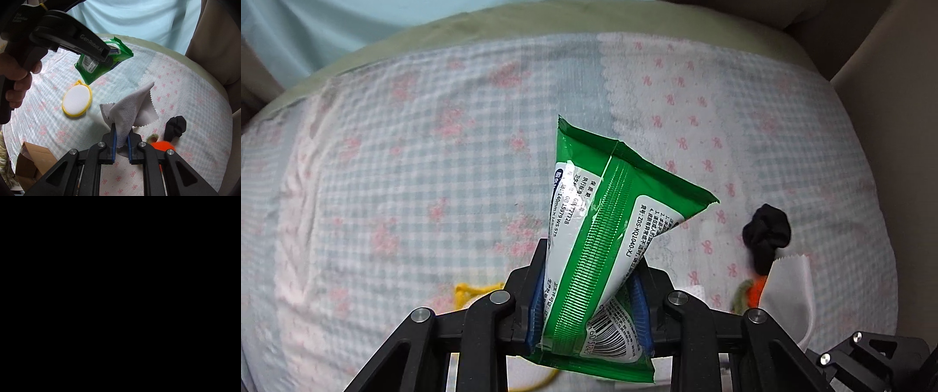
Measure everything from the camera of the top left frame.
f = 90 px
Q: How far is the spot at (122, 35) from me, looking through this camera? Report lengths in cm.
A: about 46.6 centimeters
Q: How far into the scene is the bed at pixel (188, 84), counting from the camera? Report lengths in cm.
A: about 27.6 centimeters
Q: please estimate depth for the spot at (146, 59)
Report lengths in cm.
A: about 33.8 centimeters
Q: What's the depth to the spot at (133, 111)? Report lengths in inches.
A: about 3.8 inches
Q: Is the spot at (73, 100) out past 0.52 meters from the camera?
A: no
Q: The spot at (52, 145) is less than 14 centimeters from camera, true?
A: no
